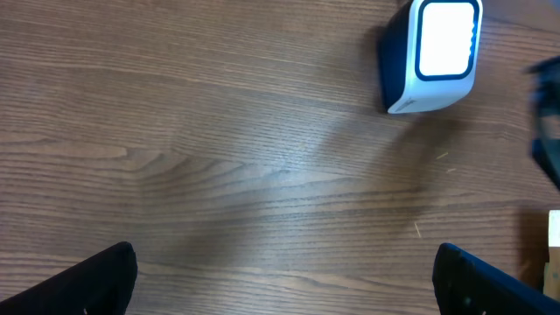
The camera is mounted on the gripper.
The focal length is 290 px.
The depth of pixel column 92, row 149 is 315 millimetres.
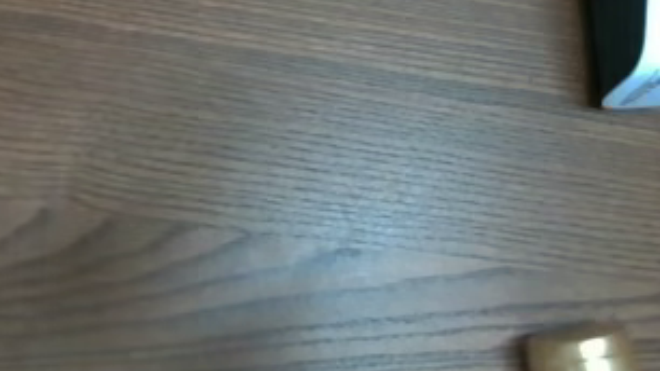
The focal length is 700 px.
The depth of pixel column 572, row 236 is 363 millimetres.
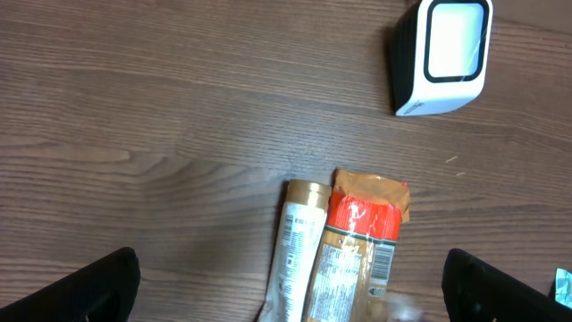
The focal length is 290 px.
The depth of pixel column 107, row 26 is 329 millimetres.
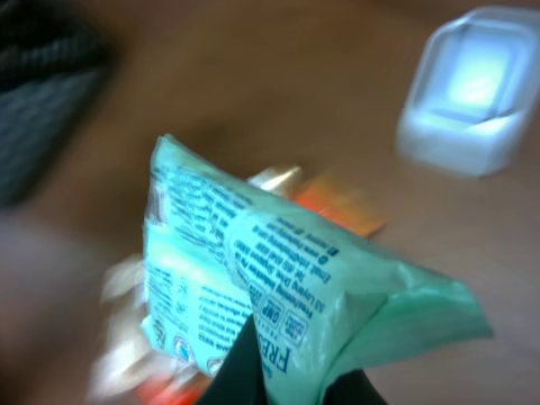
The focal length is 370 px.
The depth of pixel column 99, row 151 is 621 millimetres.
